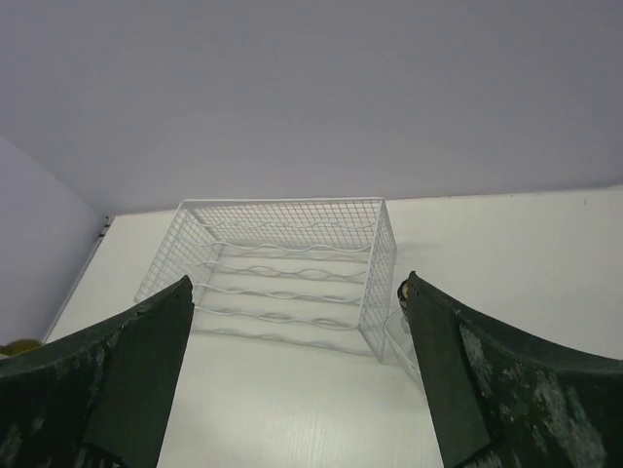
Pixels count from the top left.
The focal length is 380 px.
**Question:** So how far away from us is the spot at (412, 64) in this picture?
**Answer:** about 20.4 inches

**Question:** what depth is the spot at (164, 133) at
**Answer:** about 28.2 inches

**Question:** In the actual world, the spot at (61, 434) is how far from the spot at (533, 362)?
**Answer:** about 3.5 inches

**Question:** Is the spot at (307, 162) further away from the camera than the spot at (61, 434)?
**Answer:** yes

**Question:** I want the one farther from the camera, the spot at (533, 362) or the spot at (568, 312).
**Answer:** the spot at (568, 312)

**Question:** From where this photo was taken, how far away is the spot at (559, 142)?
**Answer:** about 22.7 inches

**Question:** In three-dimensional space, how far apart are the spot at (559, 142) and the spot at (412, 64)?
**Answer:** about 10.4 inches

